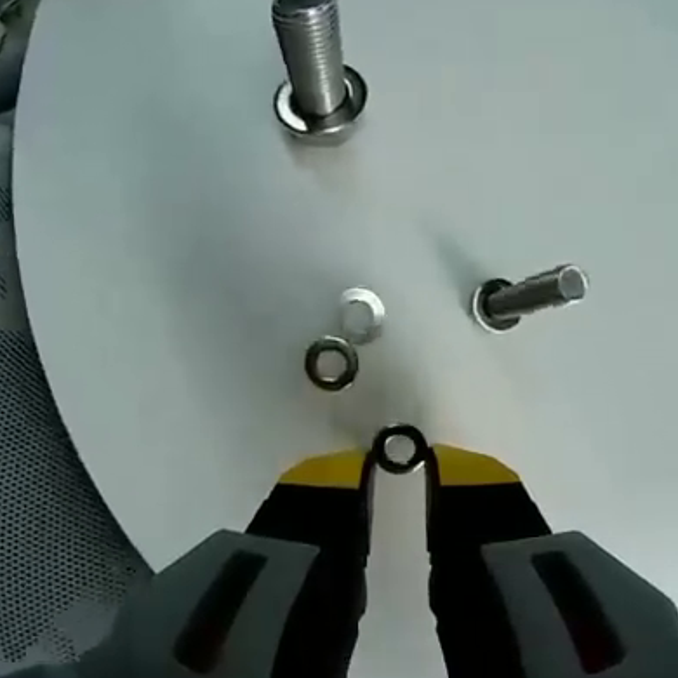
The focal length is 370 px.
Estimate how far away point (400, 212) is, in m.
0.139
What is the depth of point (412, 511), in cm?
12.4
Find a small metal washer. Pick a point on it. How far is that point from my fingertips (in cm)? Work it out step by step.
Where the fingertips would meet: pixel (414, 438), depth: about 12.8 cm
Small metal washer: pixel (329, 343), depth: about 13.1 cm
Ahead = object depth - fingertip depth = 13.1 - 12.8 = 0.3 cm
Right of the fingertips: about -3.1 cm
Down from the fingertips: about -3.5 cm
Straight-line distance = sqrt(ahead^2 + right^2 + down^2) = sqrt(0.3^2 + (-3.1)^2 + (-3.5)^2) = 4.7 cm
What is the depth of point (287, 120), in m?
0.128
